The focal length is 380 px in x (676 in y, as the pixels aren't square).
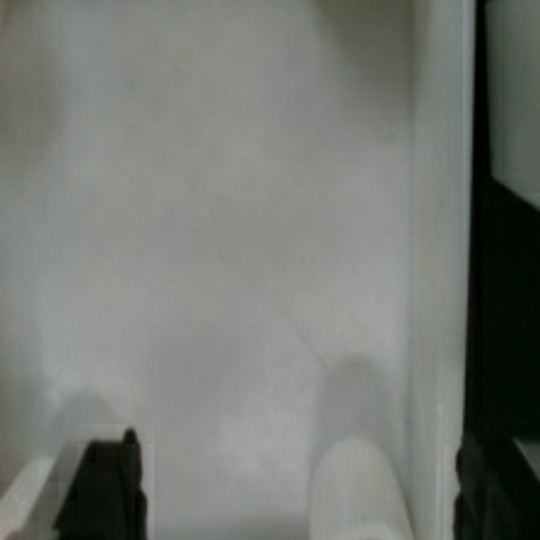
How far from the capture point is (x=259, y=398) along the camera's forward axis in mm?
136

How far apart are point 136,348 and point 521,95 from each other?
12.9 centimetres

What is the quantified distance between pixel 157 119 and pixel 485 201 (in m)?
0.105

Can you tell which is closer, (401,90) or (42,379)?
(401,90)

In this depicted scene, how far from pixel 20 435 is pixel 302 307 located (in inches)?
4.31

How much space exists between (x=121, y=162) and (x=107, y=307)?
0.030 meters

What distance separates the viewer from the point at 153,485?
14.4 centimetres

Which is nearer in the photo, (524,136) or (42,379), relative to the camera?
(524,136)

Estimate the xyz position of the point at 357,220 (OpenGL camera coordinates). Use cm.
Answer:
(2.7, 0.8, -12.3)

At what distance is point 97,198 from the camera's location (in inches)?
5.00

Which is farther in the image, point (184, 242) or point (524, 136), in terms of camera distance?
point (184, 242)

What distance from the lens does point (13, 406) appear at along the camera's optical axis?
141 mm

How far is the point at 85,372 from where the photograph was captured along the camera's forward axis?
0.452 ft

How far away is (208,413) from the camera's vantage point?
0.138 meters

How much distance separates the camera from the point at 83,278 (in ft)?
0.433

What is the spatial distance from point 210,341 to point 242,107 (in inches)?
1.84

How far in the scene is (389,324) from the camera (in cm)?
12.8

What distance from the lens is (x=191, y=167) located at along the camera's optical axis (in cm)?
12.3

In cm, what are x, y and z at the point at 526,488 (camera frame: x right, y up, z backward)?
(4.7, -2.3, -7.1)

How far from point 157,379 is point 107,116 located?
5.3 cm

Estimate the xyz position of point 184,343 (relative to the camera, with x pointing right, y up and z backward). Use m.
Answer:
(-0.031, -0.015, -0.134)
